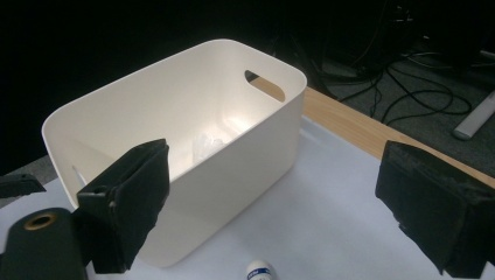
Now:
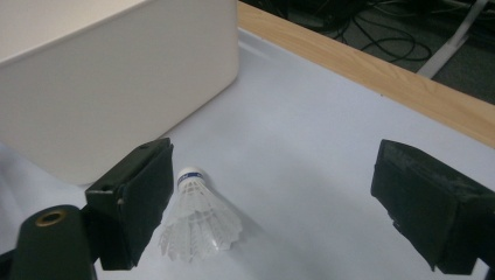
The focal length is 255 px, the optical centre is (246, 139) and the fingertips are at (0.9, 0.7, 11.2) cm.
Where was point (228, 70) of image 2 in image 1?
[289, 162]
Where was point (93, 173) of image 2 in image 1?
[174, 258]
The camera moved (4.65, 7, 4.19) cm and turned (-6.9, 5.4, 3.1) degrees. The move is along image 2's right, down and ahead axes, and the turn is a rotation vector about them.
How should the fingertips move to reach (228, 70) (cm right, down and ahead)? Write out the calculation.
Match in image 1: (289, 162)
Lens distortion: small
Without the rotation = (289, 162) rotated by (6.9, -5.4, -3.1) degrees = (265, 129)
Parallax in y = 129 - 70 = 59 px
Pixels from centre = 129 - 139 = -10 px
Depth = (focal length * move down - pixels from centre * move ahead) / parallax = (255 * 7 - (-10) * 4.19) / 59 = (1785 - (-41.9)) / 59 = 1826.9 / 59 = 31.0 cm
Right of the camera = (x - centre x) * depth / focal length = (228 - 246) * 31.0 / 255 = -2.2 cm
Down from the camera = (y - centre y) * depth / focal length = (70 - 139) * 31.0 / 255 = -8.4 cm
From the fingertips = (right, down, depth) - fingertips = (-2.2, -8.4, 31.0) - (0.9, 0.7, 11.2) = (-3.1, -9.1, 19.8) cm
If I closed now, would that point be between the fingertips? no
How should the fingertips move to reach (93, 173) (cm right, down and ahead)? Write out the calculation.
Match in image 1: (174, 258)
Lens distortion: small
Without the rotation = (174, 258) rotated by (6.9, -5.4, -3.1) degrees = (157, 230)
Parallax in x = 157 - 93 = 64 px
Pixels from centre = 157 - 246 = -89 px
Depth = (focal length * move right - pixels from centre * move ahead) / parallax = (255 * 4.65 - (-89) * 4.19) / 64 = (1185.75 - (-372.91)) / 64 = 1558.66 / 64 = 24.4 cm
Right of the camera ≈ -14.8 cm
Down from the camera ≈ 3.3 cm
From the fingertips = (right, down, depth) - fingertips = (-14.8, 3.3, 24.4) - (0.9, 0.7, 11.2) = (-15.7, 2.6, 13.2) cm
If I closed now, would that point be between the fingertips? no
